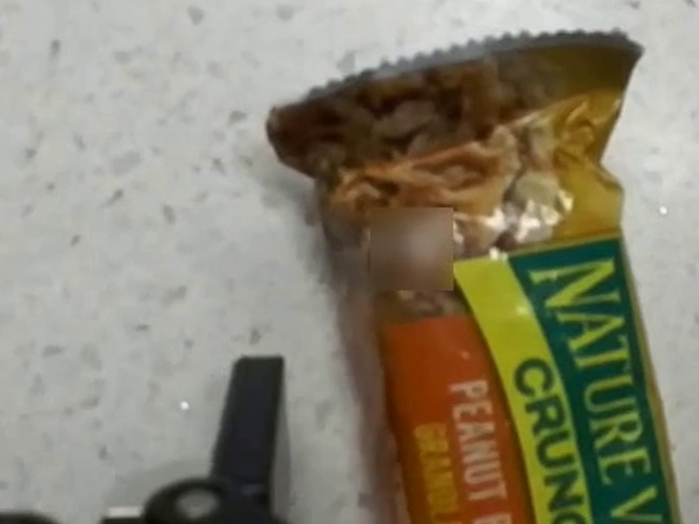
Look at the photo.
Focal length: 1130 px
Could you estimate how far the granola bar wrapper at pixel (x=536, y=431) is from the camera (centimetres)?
Around 15.4 centimetres.
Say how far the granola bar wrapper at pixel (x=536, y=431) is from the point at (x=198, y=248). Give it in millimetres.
Around 60 millimetres.
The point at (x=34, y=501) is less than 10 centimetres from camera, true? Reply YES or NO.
NO.
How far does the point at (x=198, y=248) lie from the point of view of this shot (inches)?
Around 6.9 inches.
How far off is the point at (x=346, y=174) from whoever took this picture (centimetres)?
Around 16.4 centimetres.
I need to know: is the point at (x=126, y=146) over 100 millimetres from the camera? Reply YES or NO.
YES.
